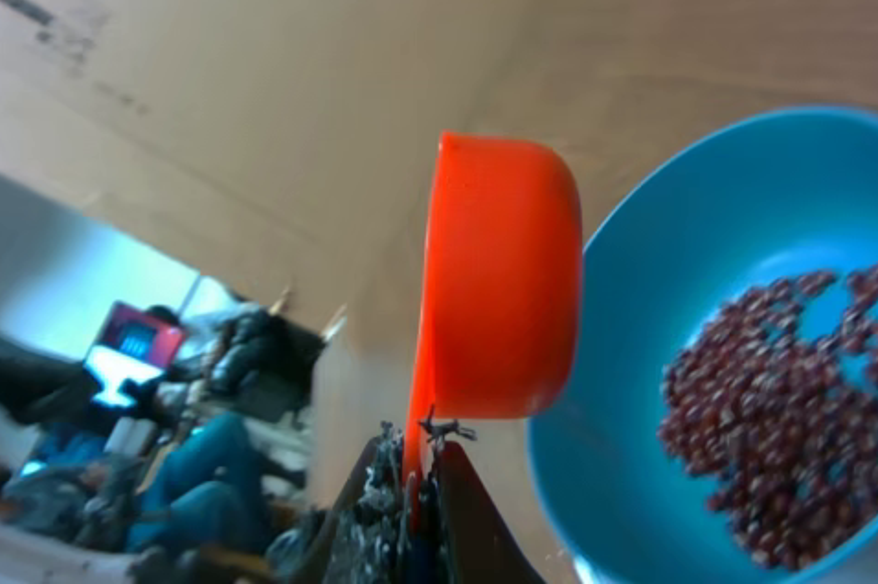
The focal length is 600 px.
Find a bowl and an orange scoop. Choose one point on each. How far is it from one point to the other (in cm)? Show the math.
Bowl: pixel (812, 190), depth ≈ 22.2 cm
Orange scoop: pixel (502, 265), depth ≈ 10.6 cm
Offset across the image ≈ 13.3 cm
Depth offset = 22.2 - 10.6 = 11.6 cm
Total distance = √(offset across the image² + depth offset²) = √(13.3² + 11.6²) = 17.6 cm
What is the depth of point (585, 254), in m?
0.274
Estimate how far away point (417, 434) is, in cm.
9.0
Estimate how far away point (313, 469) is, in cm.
79.9
